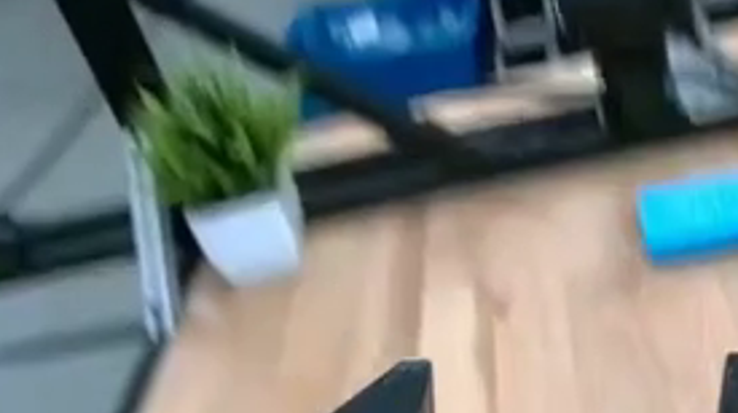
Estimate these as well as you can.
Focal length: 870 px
The distance between the lens and the point at (653, 30) is 60 cm.
Measured from the camera, the point at (36, 382) is 218 cm away.
In the real scene, the point at (449, 73) and the point at (55, 76) are separated by 238 cm, point to point.
The estimated depth of the point at (449, 73) from the camera is 223 cm.
The camera is separated from the point at (22, 100) by 386 cm.
The point at (699, 119) and the point at (57, 301) sit about 218 cm from each other.
